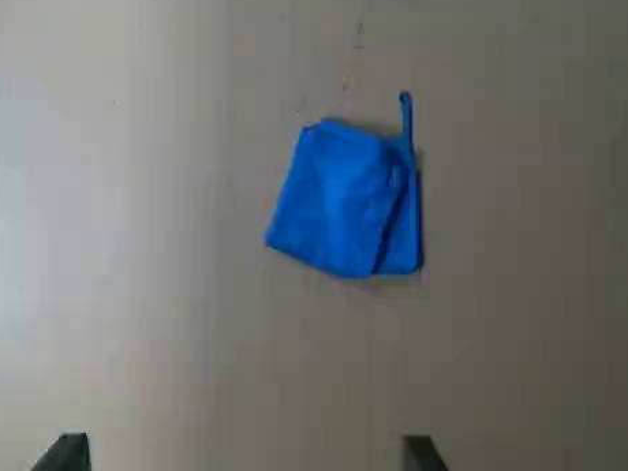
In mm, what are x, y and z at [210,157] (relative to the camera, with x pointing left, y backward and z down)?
(109, -556, -82)

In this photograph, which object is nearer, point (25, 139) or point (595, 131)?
point (25, 139)

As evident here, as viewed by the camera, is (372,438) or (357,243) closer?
(357,243)

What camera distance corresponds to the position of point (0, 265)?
55.9 cm

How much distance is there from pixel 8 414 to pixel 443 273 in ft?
1.74

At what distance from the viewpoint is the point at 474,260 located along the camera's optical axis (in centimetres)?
59.5

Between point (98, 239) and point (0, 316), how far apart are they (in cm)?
14.7

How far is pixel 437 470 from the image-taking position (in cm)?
11.8

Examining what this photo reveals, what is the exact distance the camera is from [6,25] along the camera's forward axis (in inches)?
20.39

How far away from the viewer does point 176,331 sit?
0.59 m

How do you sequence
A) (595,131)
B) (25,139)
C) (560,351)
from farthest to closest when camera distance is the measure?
(560,351), (595,131), (25,139)

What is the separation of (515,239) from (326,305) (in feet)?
0.72

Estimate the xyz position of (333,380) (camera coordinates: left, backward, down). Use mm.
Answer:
(-22, -609, 168)

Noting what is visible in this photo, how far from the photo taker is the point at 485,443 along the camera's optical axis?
2.087 ft

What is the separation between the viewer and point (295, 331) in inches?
23.45

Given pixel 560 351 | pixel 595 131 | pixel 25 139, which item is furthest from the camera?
pixel 560 351

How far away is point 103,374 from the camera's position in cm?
58.9

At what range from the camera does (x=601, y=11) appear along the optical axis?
558 millimetres

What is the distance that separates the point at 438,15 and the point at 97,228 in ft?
1.37

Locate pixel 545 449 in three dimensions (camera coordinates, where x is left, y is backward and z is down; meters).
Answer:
(-0.278, -0.643, 0.259)

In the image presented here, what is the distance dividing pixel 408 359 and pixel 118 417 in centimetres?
34.6

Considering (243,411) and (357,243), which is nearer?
(357,243)

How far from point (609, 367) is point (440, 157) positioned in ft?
1.05
